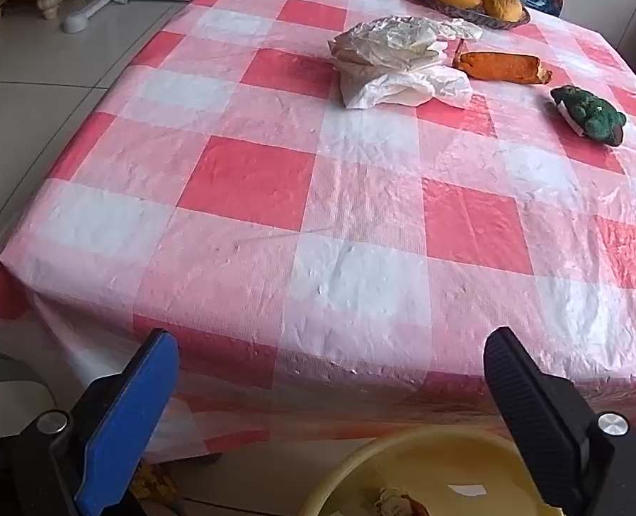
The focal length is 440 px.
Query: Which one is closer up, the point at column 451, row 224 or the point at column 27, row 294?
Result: The point at column 27, row 294.
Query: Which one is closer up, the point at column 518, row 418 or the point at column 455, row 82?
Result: The point at column 518, row 418.
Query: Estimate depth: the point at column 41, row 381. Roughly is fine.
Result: Approx. 16 in.
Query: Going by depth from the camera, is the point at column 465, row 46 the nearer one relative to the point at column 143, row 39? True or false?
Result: True.
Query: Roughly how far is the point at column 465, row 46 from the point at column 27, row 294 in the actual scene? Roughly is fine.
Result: Approx. 15 in.
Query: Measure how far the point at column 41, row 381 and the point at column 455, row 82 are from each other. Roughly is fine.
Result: Approx. 19 in.
